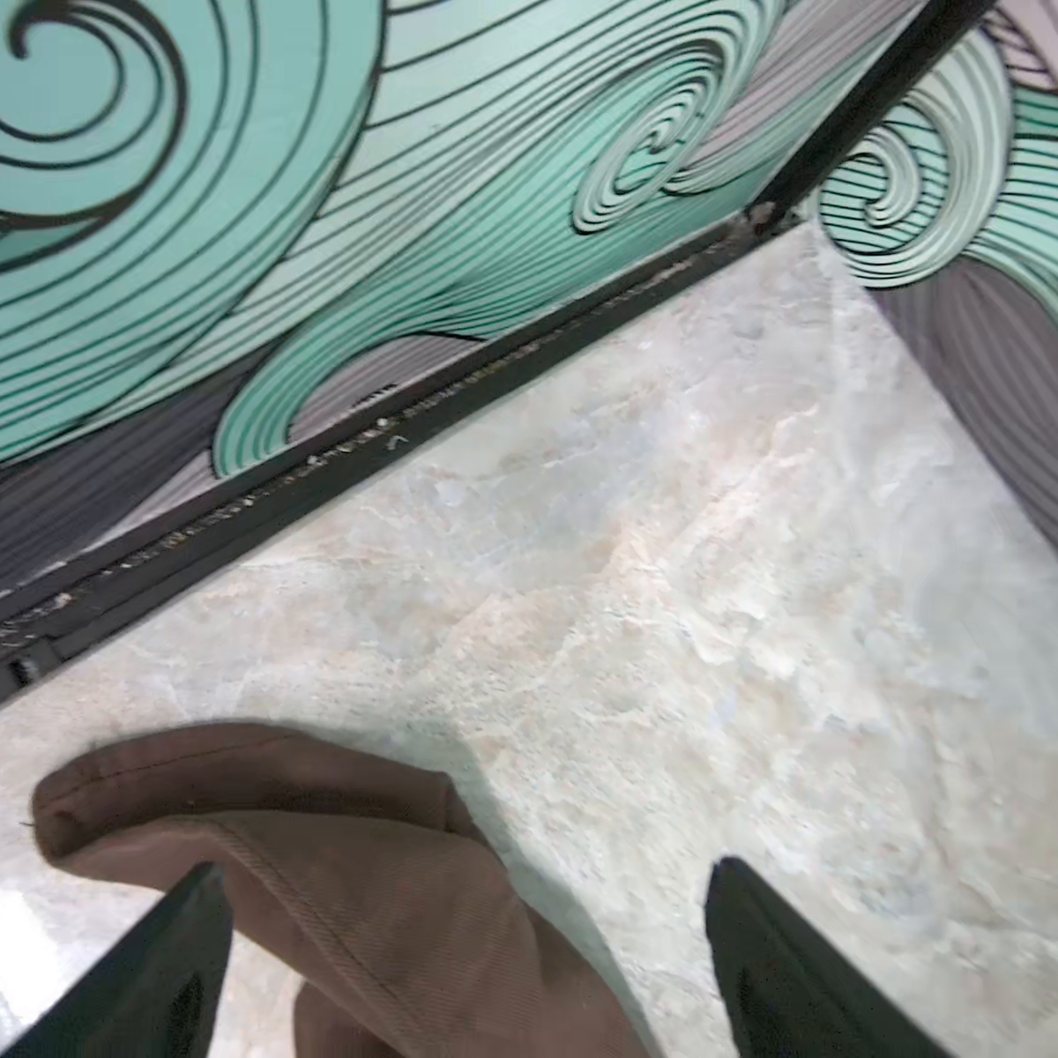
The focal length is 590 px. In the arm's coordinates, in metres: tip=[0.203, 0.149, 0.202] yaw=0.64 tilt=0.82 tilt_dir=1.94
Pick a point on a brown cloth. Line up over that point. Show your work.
Brown cloth: at (367, 883)
Going straight down, the gripper lands at: (345, 804)
Error right in the image ≈ 0.004 m
Error up in the image ≈ -0.021 m
Image right, in the arm's axes = (cos(yaw), sin(yaw)) = (cos(0.64), sin(0.64)) = (0.802, 0.597)
Image up, in the arm's axes = (-sin(yaw), cos(yaw)) = (-0.597, 0.802)
Move = error right × image right + error up × image up = 0.004 × (0.802, 0.597) + (-0.021) × (-0.597, 0.802) = (0.016, -0.014) m
Target = tip + move = (0.203, 0.149) + (0.016, -0.014) = (0.219, 0.135) m
Length of the move = √(0.016² + (-0.014)²) = 0.021 m
Lined up before the move (within 0.02 m)? 0.021 ≥ 0.02, so no
